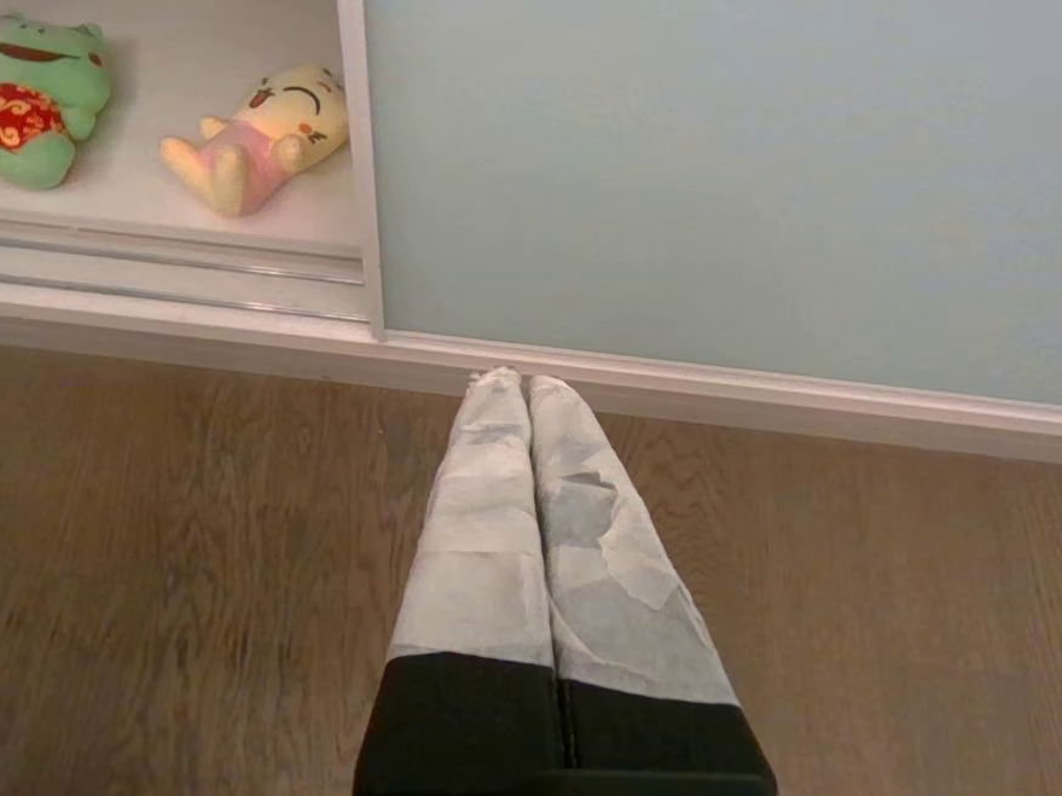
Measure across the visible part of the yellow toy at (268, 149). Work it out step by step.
Real span ~ 7.8 cm
Opposite edges: (241, 105), (288, 182)
Span in pixels = sqrt((288 - 241)**2 + (182 - 105)**2) = 90 px
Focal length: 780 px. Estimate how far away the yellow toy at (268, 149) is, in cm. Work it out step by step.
Depth = focal length * real span / span in pixels = 780 * 7.8 / 90 = 67.6 cm
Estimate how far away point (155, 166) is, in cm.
75.1
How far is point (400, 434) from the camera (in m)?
0.735
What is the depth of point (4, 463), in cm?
70.6
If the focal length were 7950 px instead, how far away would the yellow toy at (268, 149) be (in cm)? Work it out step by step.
Depth = focal length * real span / span in pixels = 7950 * 7.8 / 90 = 689.0 cm
